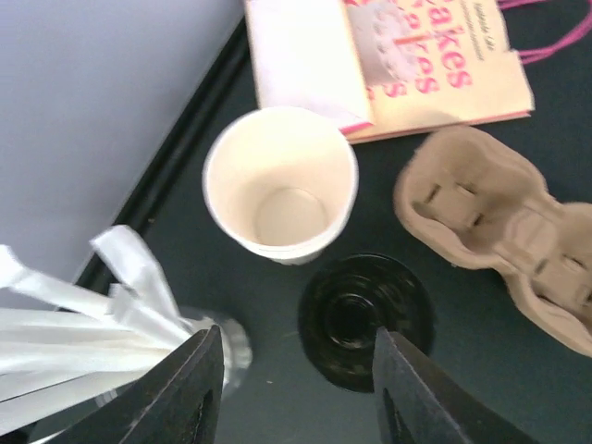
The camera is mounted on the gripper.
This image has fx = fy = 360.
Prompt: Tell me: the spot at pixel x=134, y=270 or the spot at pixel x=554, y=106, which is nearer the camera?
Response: The spot at pixel x=134, y=270

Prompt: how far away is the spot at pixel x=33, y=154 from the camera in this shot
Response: 28.4 cm

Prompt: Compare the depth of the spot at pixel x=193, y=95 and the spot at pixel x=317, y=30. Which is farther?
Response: The spot at pixel x=193, y=95

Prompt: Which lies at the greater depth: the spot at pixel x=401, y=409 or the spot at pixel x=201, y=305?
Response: The spot at pixel x=201, y=305

